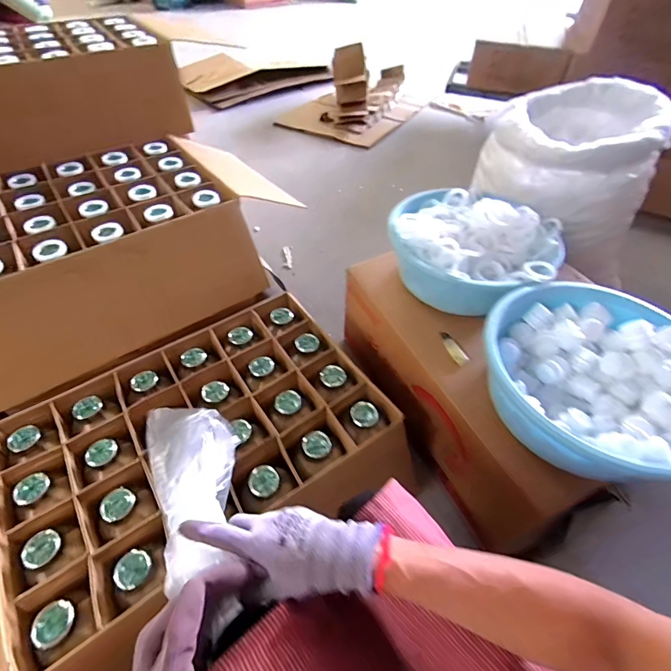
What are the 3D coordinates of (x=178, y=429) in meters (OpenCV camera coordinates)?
(-0.153, 0.091, 0.373)

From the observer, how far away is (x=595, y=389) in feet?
2.239

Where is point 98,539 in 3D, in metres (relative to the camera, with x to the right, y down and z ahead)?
(-0.391, 0.336, 0.632)

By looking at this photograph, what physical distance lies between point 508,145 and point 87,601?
1.361m

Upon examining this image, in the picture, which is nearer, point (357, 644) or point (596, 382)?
point (357, 644)

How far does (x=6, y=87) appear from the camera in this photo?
957 millimetres

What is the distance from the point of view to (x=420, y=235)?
840mm

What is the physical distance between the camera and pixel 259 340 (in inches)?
37.04

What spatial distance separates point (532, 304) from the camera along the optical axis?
2.459ft

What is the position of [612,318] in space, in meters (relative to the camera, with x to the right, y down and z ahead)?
(0.546, -0.034, 0.757)

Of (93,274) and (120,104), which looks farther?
(120,104)

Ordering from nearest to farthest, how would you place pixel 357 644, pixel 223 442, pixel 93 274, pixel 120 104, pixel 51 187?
pixel 357 644
pixel 223 442
pixel 93 274
pixel 51 187
pixel 120 104

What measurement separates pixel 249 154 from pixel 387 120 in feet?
3.096

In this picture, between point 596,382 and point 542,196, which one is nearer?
point 596,382

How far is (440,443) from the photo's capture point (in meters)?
0.811

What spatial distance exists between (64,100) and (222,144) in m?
1.379

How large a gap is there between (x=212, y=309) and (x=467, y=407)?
0.618 meters

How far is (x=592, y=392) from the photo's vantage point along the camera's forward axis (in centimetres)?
67.8

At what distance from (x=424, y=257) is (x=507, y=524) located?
549 millimetres

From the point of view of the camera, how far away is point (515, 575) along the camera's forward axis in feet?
1.081

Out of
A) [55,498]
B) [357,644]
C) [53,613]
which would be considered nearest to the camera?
[357,644]

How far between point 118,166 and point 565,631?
127.2 cm

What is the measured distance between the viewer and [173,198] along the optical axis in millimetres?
917
